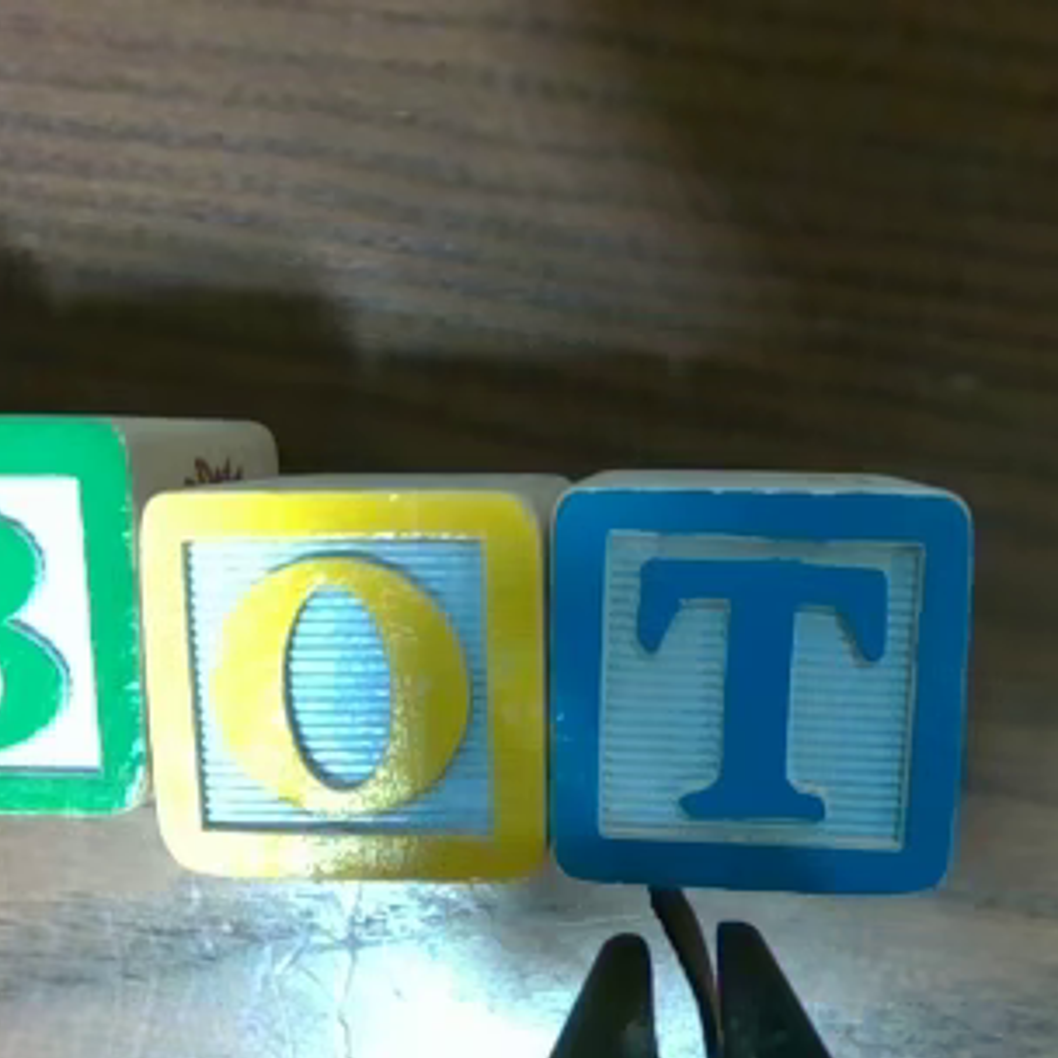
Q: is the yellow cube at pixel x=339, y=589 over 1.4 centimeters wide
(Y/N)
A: Y
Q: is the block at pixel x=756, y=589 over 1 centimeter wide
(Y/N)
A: Y
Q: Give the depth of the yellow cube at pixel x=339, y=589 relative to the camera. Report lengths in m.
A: approx. 0.082 meters
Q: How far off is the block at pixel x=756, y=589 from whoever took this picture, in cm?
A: approx. 8.1 centimeters
